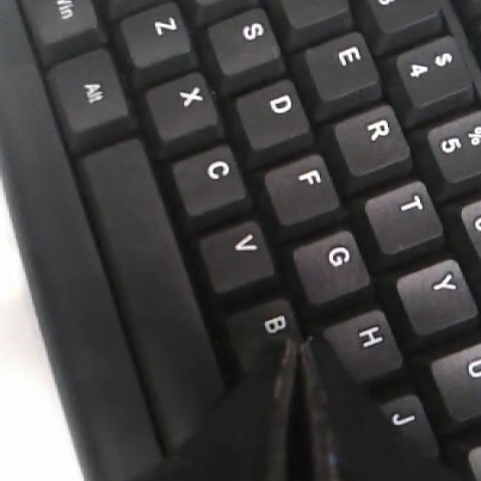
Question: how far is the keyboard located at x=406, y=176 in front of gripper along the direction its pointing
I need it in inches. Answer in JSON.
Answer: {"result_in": 1.2}

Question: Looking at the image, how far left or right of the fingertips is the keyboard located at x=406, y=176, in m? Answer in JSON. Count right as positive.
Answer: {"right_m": 0.026}

